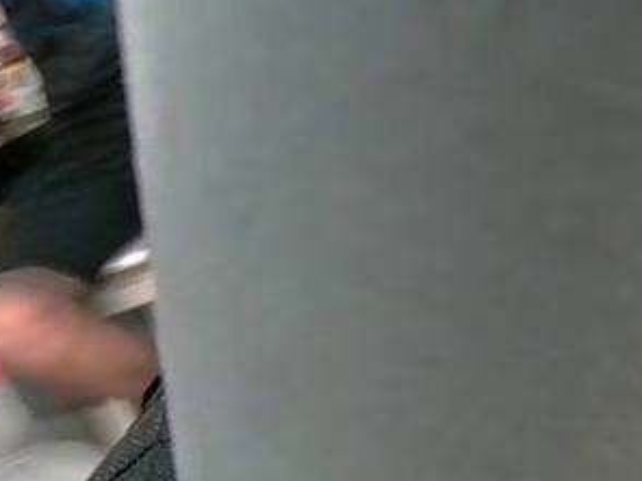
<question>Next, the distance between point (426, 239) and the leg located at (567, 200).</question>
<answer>That's roughly 0.7 cm.</answer>
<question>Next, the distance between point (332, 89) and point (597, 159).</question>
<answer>That's roughly 1.3 cm.</answer>
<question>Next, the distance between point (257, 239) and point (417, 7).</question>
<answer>That's roughly 1.5 cm.</answer>
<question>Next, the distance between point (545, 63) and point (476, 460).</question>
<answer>That's roughly 2.2 cm.</answer>
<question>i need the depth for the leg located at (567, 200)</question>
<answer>Estimated at 4.1 cm.</answer>
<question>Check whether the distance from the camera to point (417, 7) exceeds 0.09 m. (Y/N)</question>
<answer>N.</answer>
